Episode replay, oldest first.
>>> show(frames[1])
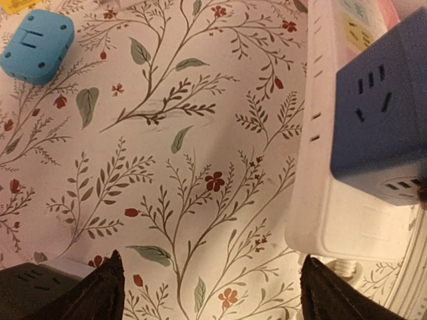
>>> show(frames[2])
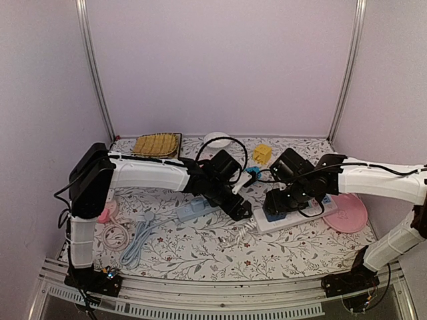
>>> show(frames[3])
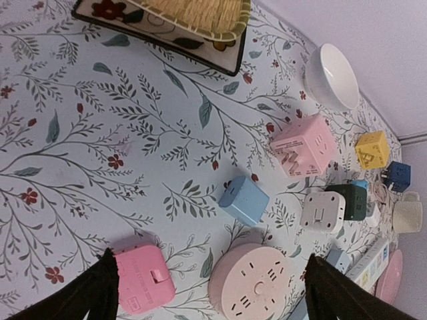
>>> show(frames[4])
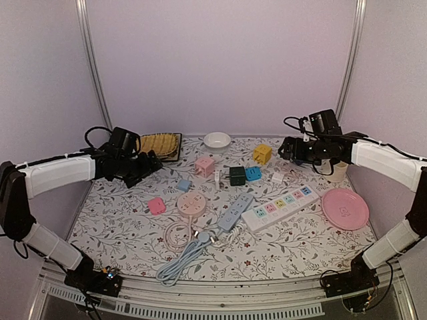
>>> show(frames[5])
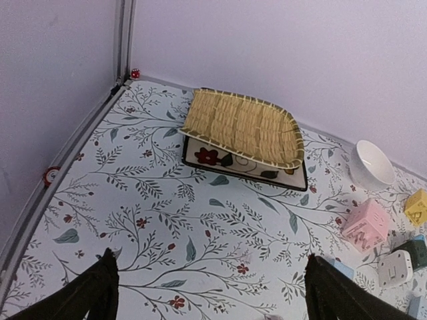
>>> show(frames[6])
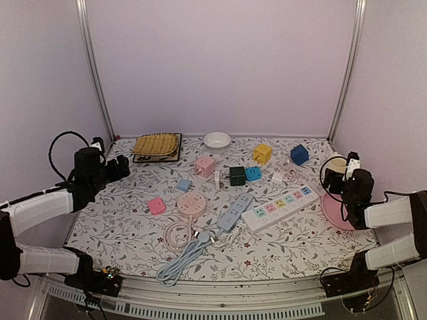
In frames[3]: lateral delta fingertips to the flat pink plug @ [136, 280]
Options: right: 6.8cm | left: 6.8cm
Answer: left: 6.8cm
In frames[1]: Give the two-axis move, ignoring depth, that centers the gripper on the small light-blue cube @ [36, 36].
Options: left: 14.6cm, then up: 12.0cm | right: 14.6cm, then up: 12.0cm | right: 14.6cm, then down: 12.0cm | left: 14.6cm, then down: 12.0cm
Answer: left: 14.6cm, then up: 12.0cm
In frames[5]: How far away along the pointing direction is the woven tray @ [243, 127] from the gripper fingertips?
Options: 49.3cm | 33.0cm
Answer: 33.0cm
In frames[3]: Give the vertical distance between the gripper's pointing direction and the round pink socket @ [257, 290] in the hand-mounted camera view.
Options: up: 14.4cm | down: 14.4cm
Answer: down: 14.4cm
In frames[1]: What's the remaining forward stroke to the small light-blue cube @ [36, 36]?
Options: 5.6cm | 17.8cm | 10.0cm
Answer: 10.0cm
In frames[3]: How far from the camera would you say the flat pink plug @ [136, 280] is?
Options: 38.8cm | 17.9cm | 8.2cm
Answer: 17.9cm
